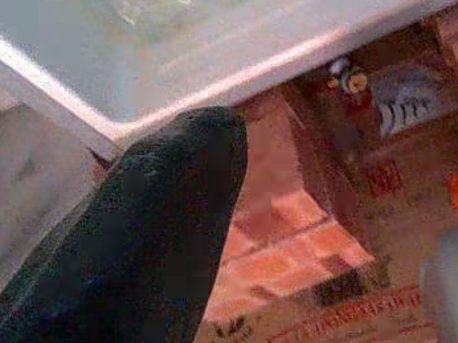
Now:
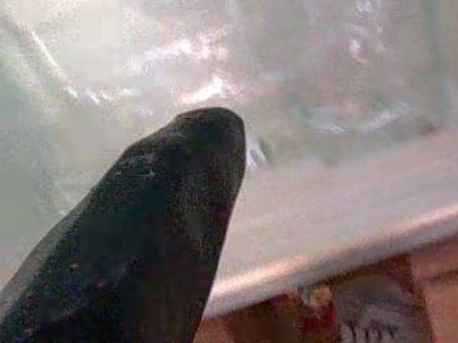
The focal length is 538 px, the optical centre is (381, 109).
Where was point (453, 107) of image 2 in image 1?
out of view
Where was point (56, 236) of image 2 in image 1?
on the gripper
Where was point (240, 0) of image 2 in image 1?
out of view
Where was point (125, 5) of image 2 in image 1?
out of view
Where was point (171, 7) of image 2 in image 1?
out of view
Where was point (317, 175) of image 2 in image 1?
out of view
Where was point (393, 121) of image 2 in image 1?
out of view
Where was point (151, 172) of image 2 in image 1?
on the gripper
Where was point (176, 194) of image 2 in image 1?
on the gripper
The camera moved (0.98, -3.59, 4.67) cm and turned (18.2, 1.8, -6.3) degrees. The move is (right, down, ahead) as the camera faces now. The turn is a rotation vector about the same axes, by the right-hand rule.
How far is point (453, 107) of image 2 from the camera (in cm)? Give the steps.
In image 1: out of view, so can't triangulate
Depth ≈ 43.3 cm
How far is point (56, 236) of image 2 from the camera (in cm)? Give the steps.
In image 1: it moves with the camera, so can't triangulate
Depth ≈ 6.3 cm
